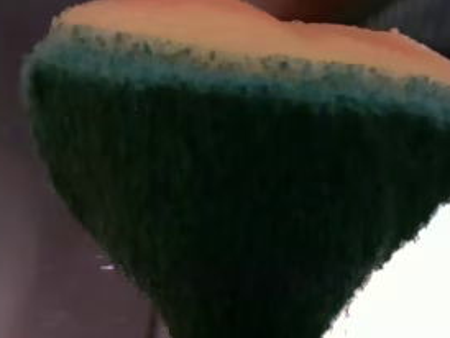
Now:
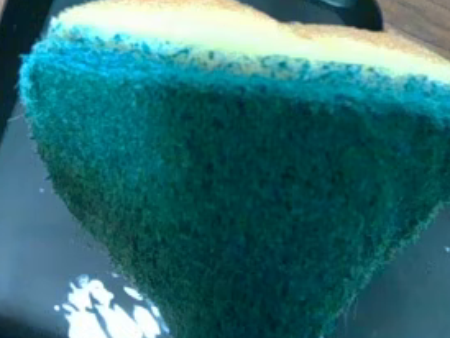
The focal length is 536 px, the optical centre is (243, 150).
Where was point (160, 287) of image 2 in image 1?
on the gripper
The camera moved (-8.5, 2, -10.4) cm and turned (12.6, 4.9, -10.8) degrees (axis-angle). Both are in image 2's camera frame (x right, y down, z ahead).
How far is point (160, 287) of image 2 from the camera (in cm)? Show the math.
In image 1: it moves with the camera, so can't triangulate
Depth by eye ≈ 6.2 cm
